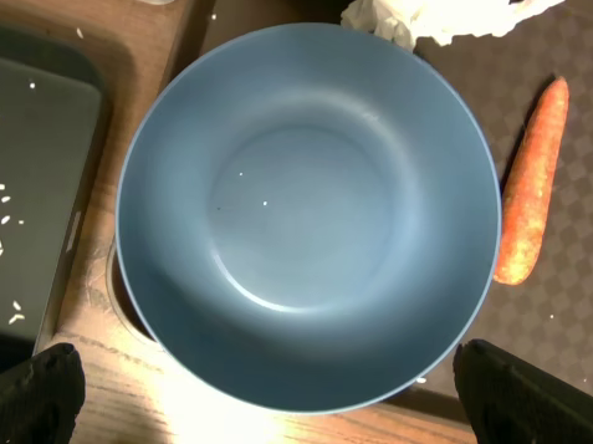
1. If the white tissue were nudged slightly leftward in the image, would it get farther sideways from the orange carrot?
Yes.
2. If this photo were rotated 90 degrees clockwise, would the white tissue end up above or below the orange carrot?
Above.
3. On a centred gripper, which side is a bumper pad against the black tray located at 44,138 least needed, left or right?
Right.
